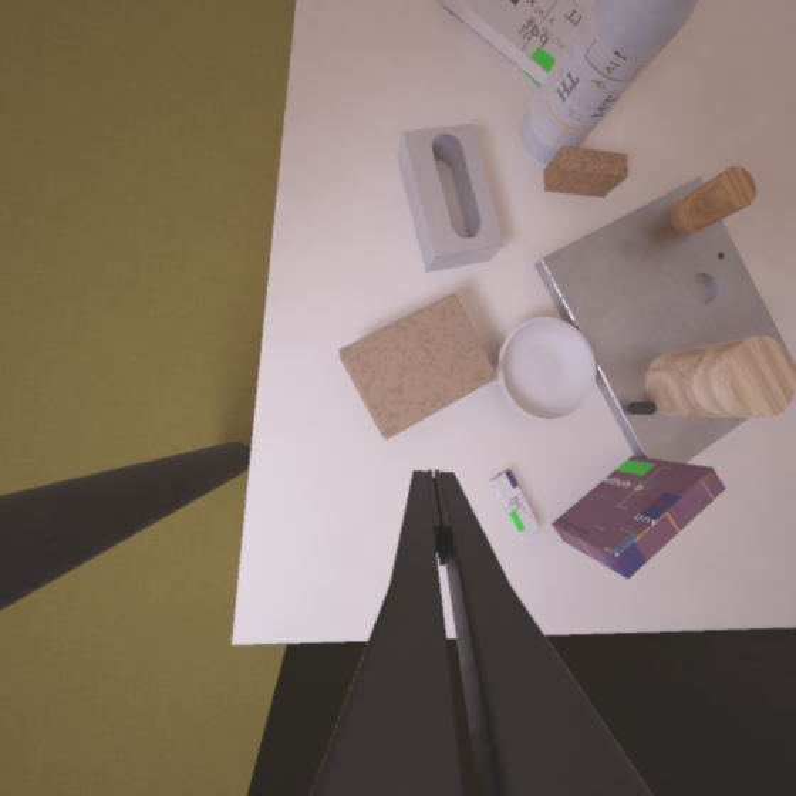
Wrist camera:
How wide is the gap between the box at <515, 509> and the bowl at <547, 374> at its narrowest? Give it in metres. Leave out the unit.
0.041

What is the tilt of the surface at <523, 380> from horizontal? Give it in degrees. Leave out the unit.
0

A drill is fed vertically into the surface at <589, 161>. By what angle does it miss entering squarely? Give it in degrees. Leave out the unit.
0

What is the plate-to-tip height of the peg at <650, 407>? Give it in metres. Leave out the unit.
0.015

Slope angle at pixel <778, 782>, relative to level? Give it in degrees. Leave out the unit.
90

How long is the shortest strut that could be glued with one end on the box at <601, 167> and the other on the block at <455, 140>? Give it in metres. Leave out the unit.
0.061

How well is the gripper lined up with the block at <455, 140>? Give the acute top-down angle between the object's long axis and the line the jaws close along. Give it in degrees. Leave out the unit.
74

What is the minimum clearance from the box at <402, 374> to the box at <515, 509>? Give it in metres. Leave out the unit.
0.068

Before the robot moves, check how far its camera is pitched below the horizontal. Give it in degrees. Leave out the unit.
81

